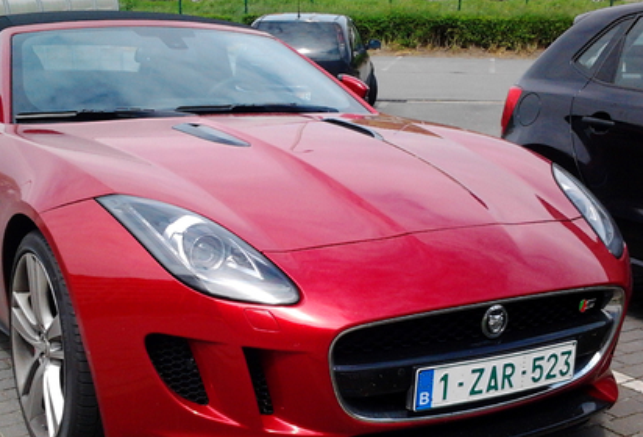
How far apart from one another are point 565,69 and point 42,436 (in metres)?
3.47

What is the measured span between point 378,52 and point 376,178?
82.7 ft

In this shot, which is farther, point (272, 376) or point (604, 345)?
point (604, 345)

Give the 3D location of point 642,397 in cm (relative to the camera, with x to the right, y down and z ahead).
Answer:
(129, 72, 398)

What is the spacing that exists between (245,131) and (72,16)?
4.55 feet

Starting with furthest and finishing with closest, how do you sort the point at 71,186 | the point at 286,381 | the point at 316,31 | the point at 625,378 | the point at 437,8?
the point at 437,8 > the point at 316,31 > the point at 625,378 > the point at 71,186 > the point at 286,381

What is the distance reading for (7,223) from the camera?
3485 mm

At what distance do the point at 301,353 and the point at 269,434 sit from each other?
27 centimetres

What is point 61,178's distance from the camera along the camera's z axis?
3245mm

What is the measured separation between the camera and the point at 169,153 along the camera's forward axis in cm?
337

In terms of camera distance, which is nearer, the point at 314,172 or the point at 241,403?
the point at 241,403

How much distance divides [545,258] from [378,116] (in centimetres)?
153

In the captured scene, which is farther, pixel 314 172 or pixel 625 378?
pixel 625 378

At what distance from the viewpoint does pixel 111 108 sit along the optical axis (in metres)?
3.99

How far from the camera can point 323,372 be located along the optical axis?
263 centimetres

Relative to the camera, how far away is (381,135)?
12.7 ft

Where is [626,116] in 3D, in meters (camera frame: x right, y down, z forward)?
(1.51, -0.51, 4.90)

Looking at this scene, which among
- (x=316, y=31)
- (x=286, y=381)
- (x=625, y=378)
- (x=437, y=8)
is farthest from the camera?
(x=437, y=8)

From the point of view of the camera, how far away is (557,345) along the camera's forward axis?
3.00 m

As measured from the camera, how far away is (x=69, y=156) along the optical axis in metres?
3.36

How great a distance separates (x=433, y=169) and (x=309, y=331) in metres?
1.06

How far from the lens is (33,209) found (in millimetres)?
3241

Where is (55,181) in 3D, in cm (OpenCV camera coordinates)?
(-89, -12, 326)
